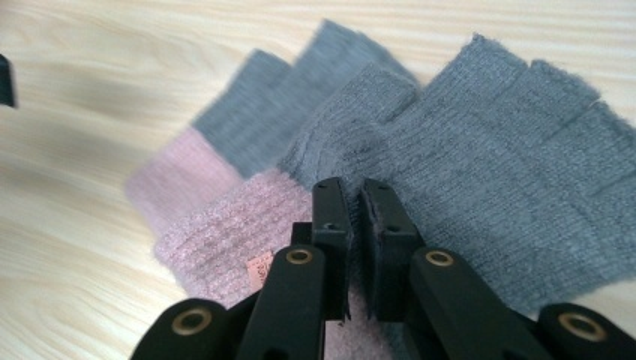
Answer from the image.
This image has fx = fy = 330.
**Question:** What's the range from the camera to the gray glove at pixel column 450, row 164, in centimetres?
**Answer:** 15.2 cm

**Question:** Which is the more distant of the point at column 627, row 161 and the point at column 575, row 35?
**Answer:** the point at column 575, row 35

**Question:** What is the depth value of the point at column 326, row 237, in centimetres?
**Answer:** 7.7 cm

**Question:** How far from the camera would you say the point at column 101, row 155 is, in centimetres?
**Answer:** 21.4 cm

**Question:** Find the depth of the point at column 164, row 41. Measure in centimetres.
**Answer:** 23.6 cm

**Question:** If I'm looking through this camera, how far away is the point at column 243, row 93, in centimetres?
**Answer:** 19.2 cm

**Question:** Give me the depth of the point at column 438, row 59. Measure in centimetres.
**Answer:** 18.3 cm

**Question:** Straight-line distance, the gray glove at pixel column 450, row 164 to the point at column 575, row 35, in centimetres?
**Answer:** 10.1 cm

